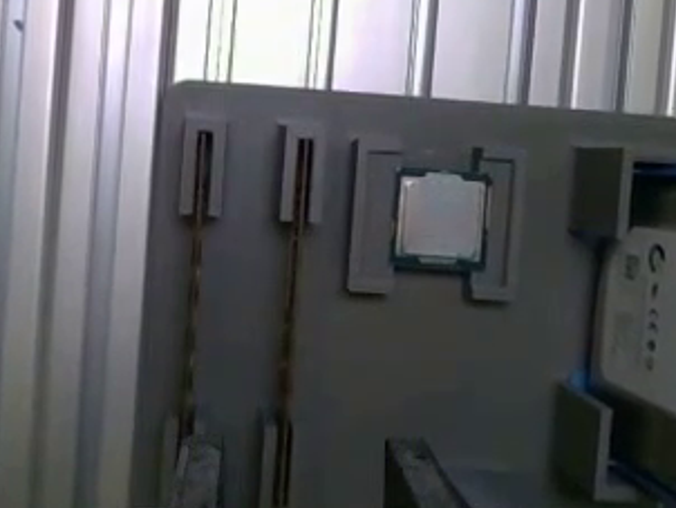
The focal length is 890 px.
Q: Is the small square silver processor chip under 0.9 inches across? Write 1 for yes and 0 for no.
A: 0
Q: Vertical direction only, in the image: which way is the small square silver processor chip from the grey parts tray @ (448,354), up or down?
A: up
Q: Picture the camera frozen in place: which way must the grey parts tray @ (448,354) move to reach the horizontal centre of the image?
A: left
